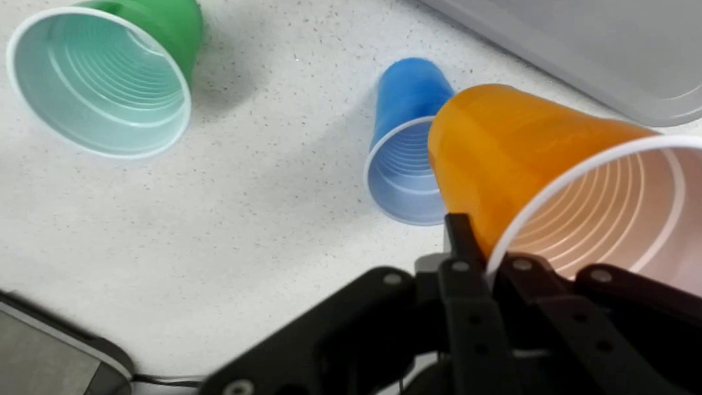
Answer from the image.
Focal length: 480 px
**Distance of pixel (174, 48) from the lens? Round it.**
The camera is 11 inches from pixel (174, 48).

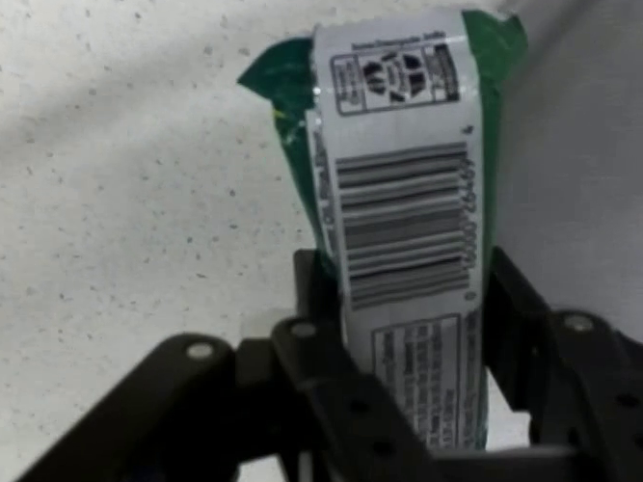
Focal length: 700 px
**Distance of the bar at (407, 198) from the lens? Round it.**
The camera is 5 inches from the bar at (407, 198).

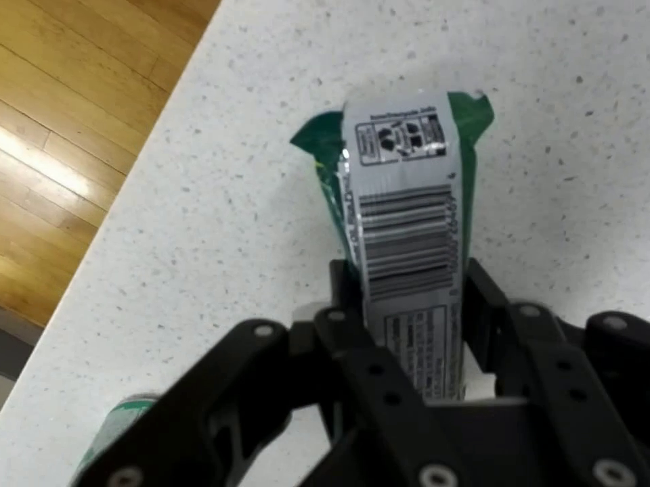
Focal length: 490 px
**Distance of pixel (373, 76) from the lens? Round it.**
The camera is 7 inches from pixel (373, 76).

